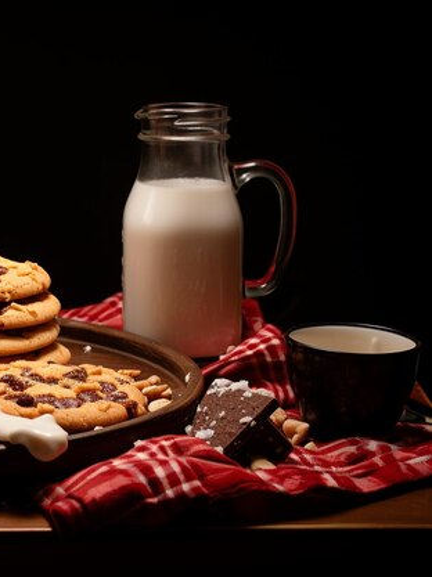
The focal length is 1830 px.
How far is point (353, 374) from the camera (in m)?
0.989
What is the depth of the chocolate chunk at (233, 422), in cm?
95.9
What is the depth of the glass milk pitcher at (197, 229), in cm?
112.5
